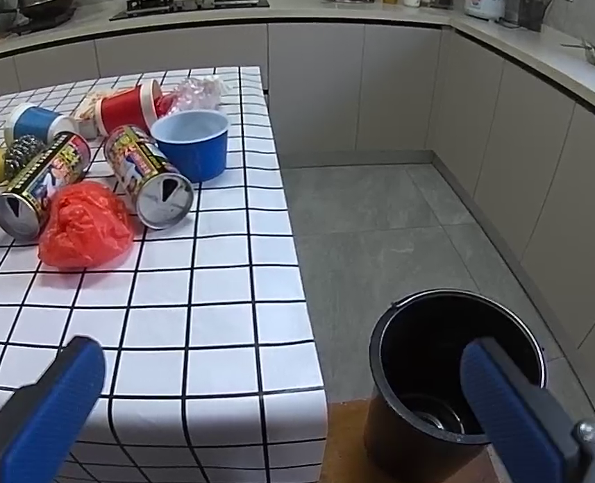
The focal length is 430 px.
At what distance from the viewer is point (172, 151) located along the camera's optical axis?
0.39 metres

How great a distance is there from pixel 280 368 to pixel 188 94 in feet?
1.24

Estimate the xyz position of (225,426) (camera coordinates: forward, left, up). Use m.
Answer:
(0.230, 0.041, -0.109)

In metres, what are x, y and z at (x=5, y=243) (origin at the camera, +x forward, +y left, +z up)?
(0.335, 0.277, -0.006)

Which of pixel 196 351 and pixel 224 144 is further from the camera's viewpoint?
pixel 224 144

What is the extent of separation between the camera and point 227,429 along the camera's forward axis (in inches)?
9.07

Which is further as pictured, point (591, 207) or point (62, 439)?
point (591, 207)

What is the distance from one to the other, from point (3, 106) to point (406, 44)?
5.615 feet

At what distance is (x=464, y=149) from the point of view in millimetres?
1818

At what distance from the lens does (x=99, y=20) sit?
161.2 cm

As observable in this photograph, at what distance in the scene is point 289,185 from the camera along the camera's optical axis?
2035 mm

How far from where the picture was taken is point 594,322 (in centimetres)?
108.4

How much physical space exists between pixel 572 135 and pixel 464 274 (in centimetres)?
69.5

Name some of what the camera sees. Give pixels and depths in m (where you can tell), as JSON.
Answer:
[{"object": "blue bowl", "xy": [193, 142]}, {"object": "red bag", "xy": [85, 223], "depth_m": 0.298}]

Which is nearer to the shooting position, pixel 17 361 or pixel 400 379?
pixel 17 361

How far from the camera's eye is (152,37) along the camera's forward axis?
1.61 metres

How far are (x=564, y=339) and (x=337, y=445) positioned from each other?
3.440ft

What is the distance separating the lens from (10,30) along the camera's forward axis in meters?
1.68
